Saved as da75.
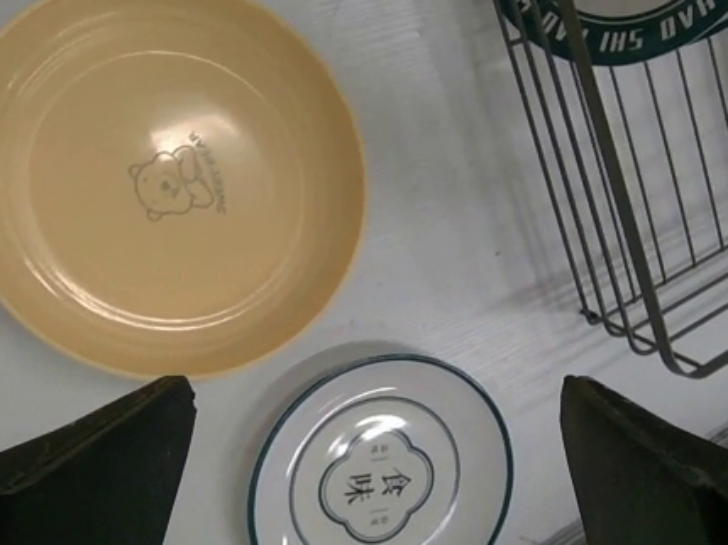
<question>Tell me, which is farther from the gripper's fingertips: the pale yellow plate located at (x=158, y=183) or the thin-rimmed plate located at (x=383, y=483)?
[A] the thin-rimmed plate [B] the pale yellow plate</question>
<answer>[A]</answer>
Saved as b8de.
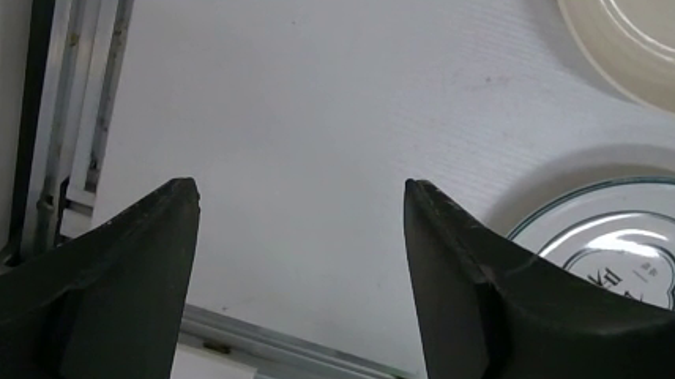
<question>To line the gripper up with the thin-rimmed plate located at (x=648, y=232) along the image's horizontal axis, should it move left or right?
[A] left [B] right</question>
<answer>[B]</answer>
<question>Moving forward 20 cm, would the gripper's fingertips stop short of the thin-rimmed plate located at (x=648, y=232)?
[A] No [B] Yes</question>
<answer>[A]</answer>
